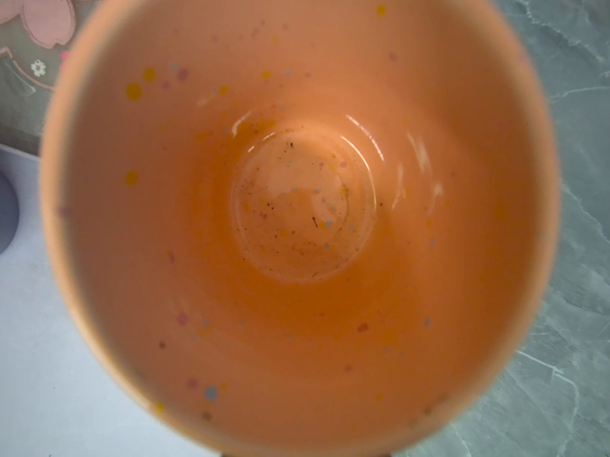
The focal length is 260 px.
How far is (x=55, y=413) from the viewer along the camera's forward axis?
0.631ft

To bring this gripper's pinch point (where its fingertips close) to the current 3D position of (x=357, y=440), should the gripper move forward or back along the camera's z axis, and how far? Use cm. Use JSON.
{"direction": "back", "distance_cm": 3.5}

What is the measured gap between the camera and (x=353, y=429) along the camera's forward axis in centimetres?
6.3

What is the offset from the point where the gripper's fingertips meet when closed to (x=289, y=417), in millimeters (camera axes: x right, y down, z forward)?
(-3, -3, -29)

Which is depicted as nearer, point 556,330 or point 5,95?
point 5,95

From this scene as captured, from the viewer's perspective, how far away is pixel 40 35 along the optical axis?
17.9cm

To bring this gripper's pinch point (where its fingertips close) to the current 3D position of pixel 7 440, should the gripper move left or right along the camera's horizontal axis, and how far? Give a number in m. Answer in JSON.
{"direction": "left", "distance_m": 0.215}

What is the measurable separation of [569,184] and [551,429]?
187 millimetres

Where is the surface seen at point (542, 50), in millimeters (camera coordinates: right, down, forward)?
(188, -132, 198)

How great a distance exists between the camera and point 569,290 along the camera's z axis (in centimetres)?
20.9

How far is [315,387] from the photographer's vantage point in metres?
0.077

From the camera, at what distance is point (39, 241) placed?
0.607 ft

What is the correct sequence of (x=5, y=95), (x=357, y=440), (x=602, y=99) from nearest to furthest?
(x=357, y=440), (x=5, y=95), (x=602, y=99)

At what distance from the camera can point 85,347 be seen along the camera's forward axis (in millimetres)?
191

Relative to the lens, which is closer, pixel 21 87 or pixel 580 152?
pixel 21 87

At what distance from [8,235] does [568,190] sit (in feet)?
1.375

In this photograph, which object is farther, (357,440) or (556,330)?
(556,330)

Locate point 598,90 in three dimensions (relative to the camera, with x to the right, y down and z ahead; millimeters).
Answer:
(236, -104, 202)

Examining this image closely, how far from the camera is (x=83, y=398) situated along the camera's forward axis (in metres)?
0.193

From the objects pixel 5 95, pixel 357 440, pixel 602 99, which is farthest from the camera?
pixel 602 99

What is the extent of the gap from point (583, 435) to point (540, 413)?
1.66 inches

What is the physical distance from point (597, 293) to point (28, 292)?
17.24 inches

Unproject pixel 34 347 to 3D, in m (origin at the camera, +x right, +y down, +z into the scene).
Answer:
(-0.196, 0.081, 0.189)

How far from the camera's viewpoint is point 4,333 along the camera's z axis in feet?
0.616

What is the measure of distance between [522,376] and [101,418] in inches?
12.89

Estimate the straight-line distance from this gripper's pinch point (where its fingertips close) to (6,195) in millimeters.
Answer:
227

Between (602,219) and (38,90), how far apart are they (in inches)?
17.39
